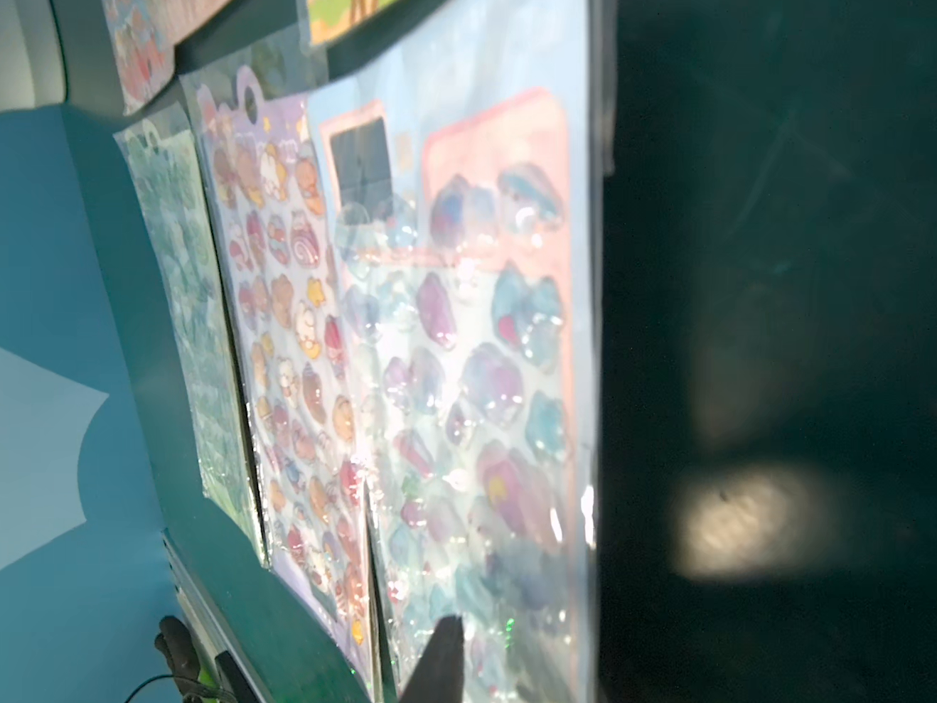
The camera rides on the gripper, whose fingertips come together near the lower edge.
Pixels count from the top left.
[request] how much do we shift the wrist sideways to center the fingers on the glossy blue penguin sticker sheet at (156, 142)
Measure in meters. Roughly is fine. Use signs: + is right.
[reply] -0.16
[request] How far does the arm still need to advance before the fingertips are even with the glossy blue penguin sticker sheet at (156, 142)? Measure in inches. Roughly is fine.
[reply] 7
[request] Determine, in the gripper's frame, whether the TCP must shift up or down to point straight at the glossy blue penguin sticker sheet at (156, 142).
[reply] up
